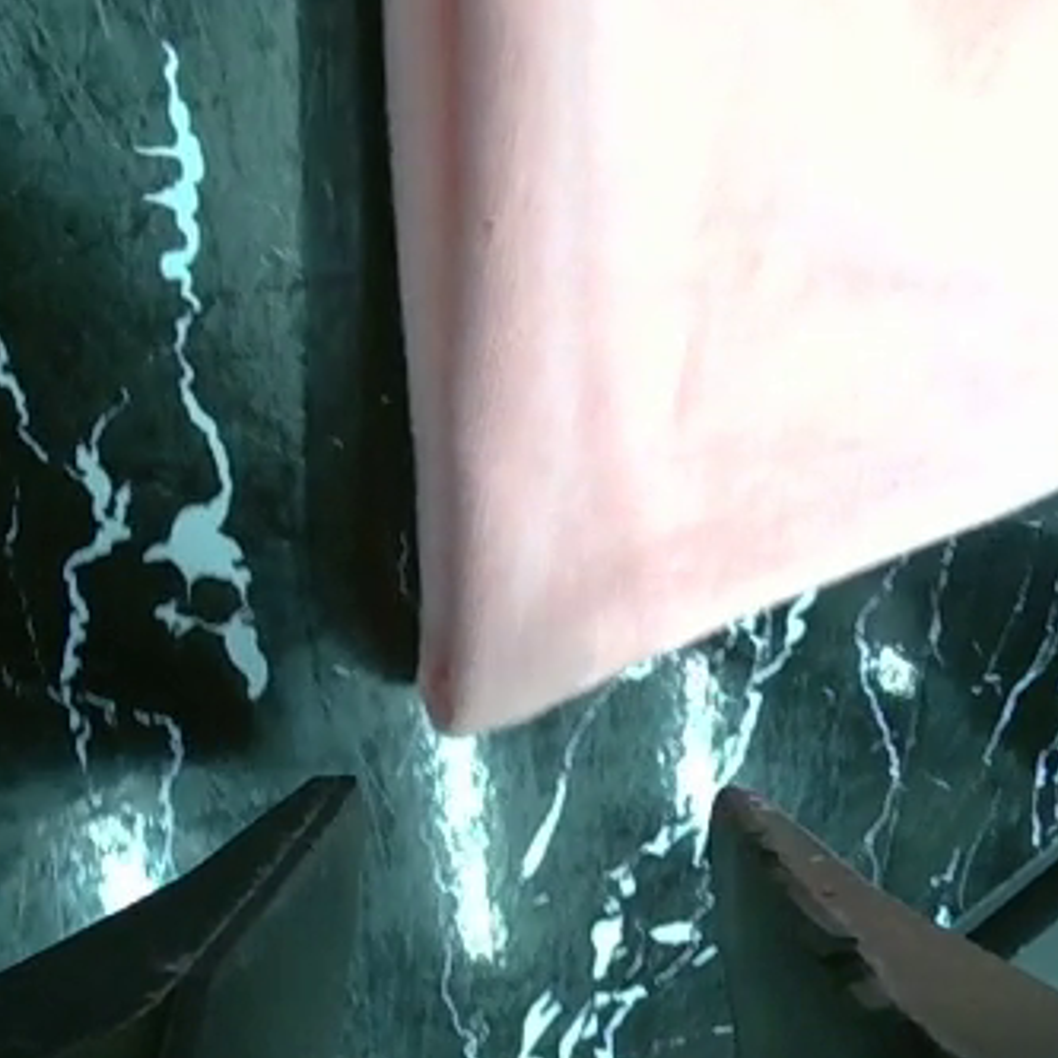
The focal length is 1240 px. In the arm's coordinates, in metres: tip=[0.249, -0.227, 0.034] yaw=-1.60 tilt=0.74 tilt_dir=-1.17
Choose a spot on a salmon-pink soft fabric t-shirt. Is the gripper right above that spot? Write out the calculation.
Salmon-pink soft fabric t-shirt: pixel (840, 217)
Going straight down, the gripper lands at: (411, 720)
Error right in the image ≈ 0.058 m
Error up in the image ≈ 0.061 m
Image right, in the arm's axes = (cos(yaw), sin(yaw)) = (cos(-1.60), sin(-1.60)) = (-0.029, -1.000)
Image up, in the arm's axes = (-sin(yaw), cos(yaw)) = (1.000, -0.029)
Move = error right × image right + error up × image up = 0.058 × (-0.029, -1.000) + 0.061 × (1.000, -0.029) = (0.059, -0.060) m
Target = tip + move = (0.249, -0.227) + (0.059, -0.060) = (0.308, -0.287) m
Distance to move = √(0.059² + (-0.060)²) = 0.084 m
Lined up (within 0.02 m)? 0.084 ≥ 0.02, so no
